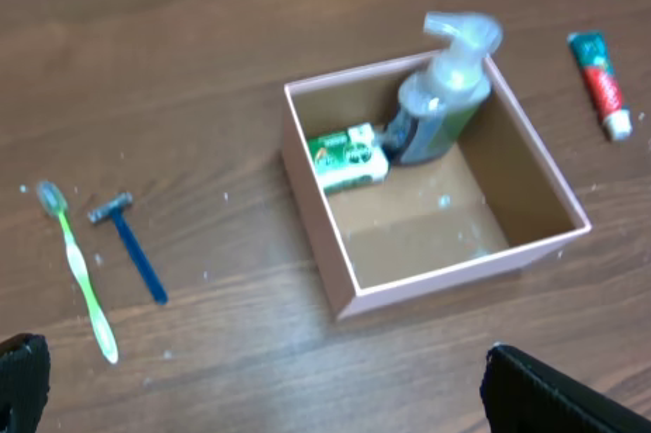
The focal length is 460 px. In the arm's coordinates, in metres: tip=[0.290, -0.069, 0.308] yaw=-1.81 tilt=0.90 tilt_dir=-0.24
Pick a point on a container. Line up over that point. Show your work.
Container: at (466, 214)
Spot straight below the gripper: (257, 402)
Offset right in the picture ≈ 0.204 m
Offset up in the picture ≈ 0.170 m
Picture right, in the arm's axes = (cos(yaw), sin(yaw)) = (cos(-1.81), sin(-1.81)) = (-0.237, -0.972)
Picture up, in the arm's axes = (-sin(yaw), cos(yaw)) = (0.972, -0.237)
Move = offset right × picture right + offset up × picture up = 0.204 × (-0.237, -0.972) + 0.170 × (0.972, -0.237) = (0.117, -0.239) m
Goal = tip + move = (0.290, -0.069) + (0.117, -0.239) = (0.407, -0.308) m
Distance to move = √(0.117² + (-0.239)²) = 0.266 m
Lined up before the move (within 0.02 m)? 0.266 ≥ 0.02, so no
